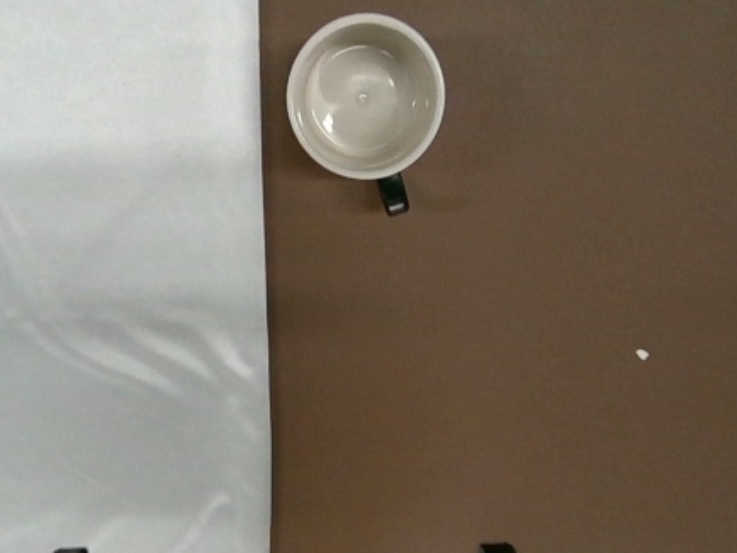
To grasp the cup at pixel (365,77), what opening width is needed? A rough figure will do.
4 inches

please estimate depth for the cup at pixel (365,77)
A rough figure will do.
18 inches

